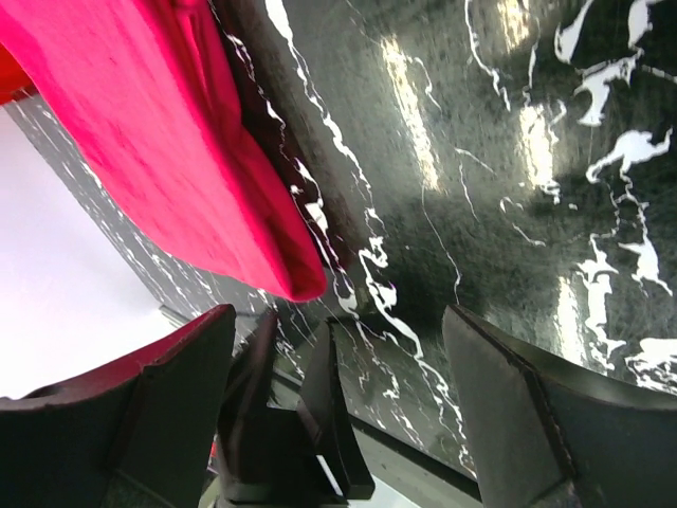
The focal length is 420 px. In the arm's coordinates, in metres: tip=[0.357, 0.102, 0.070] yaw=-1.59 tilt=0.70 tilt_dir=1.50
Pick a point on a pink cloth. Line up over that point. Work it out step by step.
Pink cloth: at (132, 73)
Where the gripper would land: (431, 219)
Offset right in the image: about -0.177 m
Offset up in the image: about 0.026 m
Image right, in the arm's axes = (cos(yaw), sin(yaw)) = (cos(-1.59), sin(-1.59)) = (-0.019, -1.000)
Image up, in the arm's axes = (-sin(yaw), cos(yaw)) = (1.000, -0.019)
Move = offset right * image right + offset up * image up = -0.177 * (-0.019, -1.000) + 0.026 * (1.000, -0.019) = (0.029, 0.177) m
Goal = tip + move = (0.357, 0.102) + (0.029, 0.177) = (0.386, 0.279) m
Length of the move = sqrt(0.029^2 + 0.177^2) = 0.179 m
Lined up before moving (within 0.02 m)? 0.179 >= 0.02, so no
